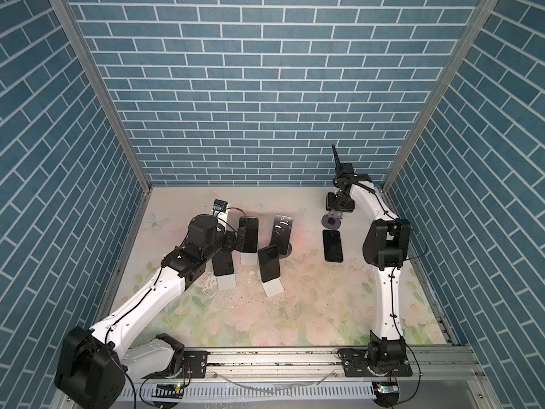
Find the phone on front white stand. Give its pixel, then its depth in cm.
(270, 273), 88.6 cm
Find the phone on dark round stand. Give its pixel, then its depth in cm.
(282, 232), 95.2 cm
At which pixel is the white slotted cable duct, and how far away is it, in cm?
(363, 387), 72.1 cm
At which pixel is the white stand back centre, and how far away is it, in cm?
(250, 258), 97.8 cm
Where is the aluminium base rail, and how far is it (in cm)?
(300, 374), 74.5 cm
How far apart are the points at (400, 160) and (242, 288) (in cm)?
90.7
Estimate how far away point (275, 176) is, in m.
1.246
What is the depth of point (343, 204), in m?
0.940
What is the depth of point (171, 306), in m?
0.869
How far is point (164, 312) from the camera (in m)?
0.853
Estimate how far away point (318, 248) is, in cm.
102.7
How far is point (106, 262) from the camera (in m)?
0.947
